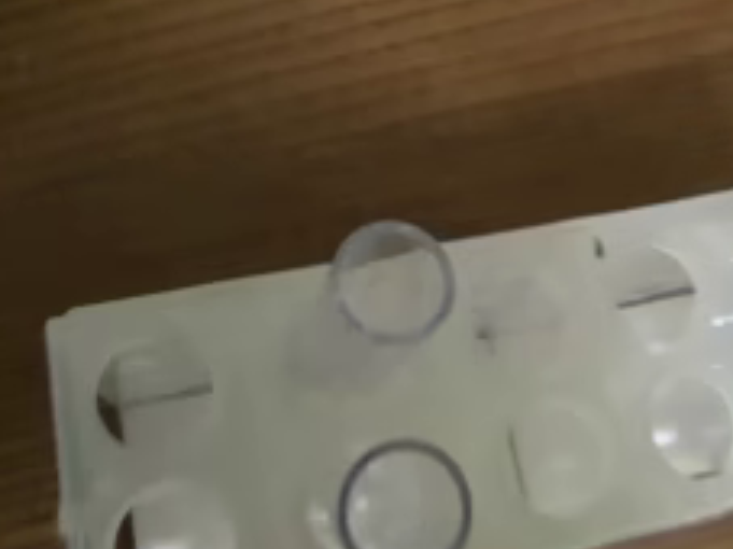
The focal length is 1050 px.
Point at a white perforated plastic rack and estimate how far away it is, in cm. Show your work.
Pixel: (376, 427)
Edges: (520, 230), (601, 543)
Apparent size = √((601 − 520)² + (543 − 230)²) = 323 px
Actual size ≈ 5.2 cm
Depth = focal length × actual size / apparent size = 1050 × 5.2 / 323 = 16.9 cm
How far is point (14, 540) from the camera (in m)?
0.233
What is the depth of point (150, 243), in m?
0.263
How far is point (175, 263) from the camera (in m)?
0.262
